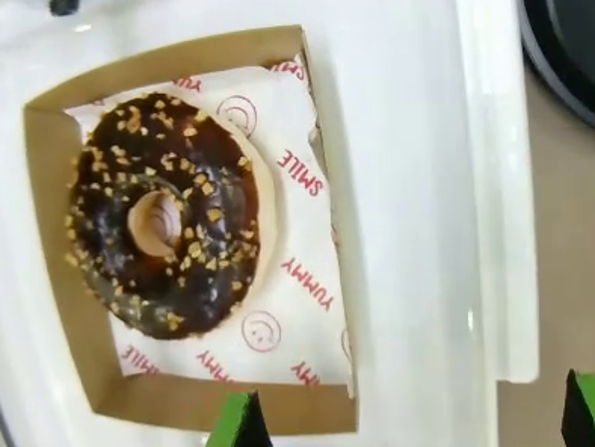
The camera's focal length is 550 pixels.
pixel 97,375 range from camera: 9.4 in.
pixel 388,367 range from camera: 8.4 in.
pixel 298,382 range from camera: 8.9 in.
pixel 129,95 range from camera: 8.6 in.
